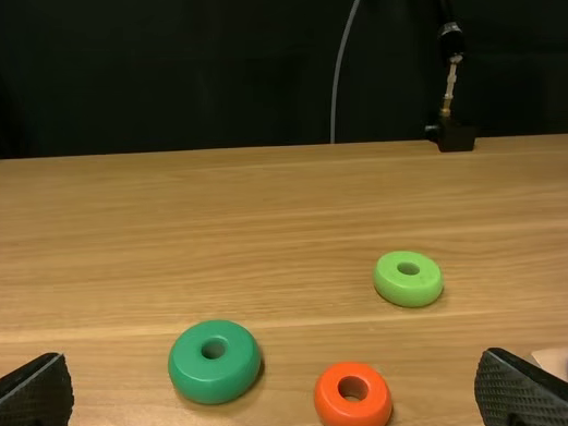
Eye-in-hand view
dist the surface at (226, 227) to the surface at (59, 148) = 444 mm
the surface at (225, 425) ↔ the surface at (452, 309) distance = 186 mm
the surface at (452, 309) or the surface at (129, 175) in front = the surface at (452, 309)
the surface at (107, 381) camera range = 265 mm
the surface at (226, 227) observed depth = 428 mm
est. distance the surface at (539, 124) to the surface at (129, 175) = 701 mm
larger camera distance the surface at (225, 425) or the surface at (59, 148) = the surface at (59, 148)
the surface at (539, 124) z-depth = 775 mm
